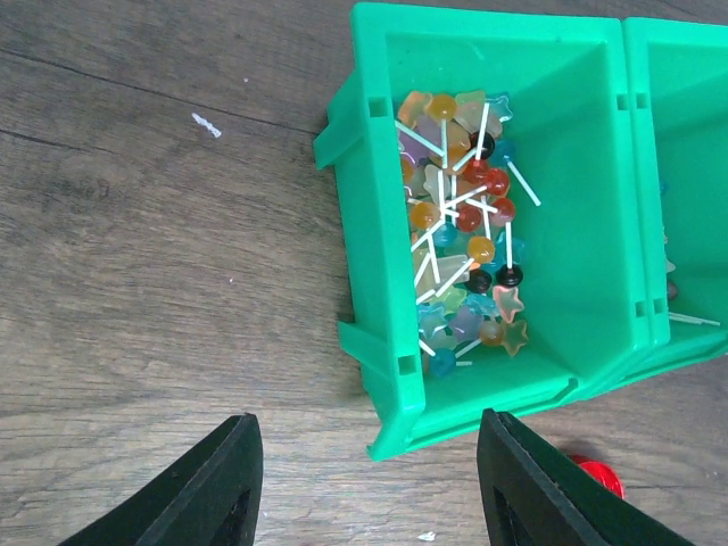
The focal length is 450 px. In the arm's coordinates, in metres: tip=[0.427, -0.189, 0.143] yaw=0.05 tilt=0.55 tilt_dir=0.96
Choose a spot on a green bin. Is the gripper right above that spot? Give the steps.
Green bin: pixel (592, 171)
Going straight down, the gripper lands at: (276, 346)
Gap right in the picture ~ 0.131 m
Gap up in the picture ~ 0.080 m
Picture right, in the arm's axes = (cos(yaw), sin(yaw)) = (cos(0.05), sin(0.05)) = (0.999, 0.050)
Picture up, in the arm's axes = (-sin(yaw), cos(yaw)) = (-0.050, 0.999)
Move = gap right * picture right + gap up * picture up = 0.131 * (0.999, 0.050) + 0.080 * (-0.050, 0.999) = (0.127, 0.086) m
New position = tip + move = (0.427, -0.189) + (0.127, 0.086) = (0.554, -0.103) m
Distance to move = sqrt(0.127**2 + 0.086**2) = 0.153 m
Lined up (within 0.02 m)? 0.153 >= 0.02, so no
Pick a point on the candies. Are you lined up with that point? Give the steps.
Candies: pixel (461, 228)
Going straight down, the gripper lands at: (276, 346)
Gap right in the picture ~ 0.097 m
Gap up in the picture ~ 0.059 m
Picture right, in the arm's axes = (cos(yaw), sin(yaw)) = (cos(0.05), sin(0.05)) = (0.999, 0.050)
Picture up, in the arm's axes = (-sin(yaw), cos(yaw)) = (-0.050, 0.999)
Move = gap right * picture right + gap up * picture up = 0.097 * (0.999, 0.050) + 0.059 * (-0.050, 0.999) = (0.094, 0.064) m
New position = tip + move = (0.427, -0.189) + (0.094, 0.064) = (0.521, -0.125) m
Distance to move = sqrt(0.094**2 + 0.064**2) = 0.114 m
Lined up (within 0.02 m)? 0.114 >= 0.02, so no
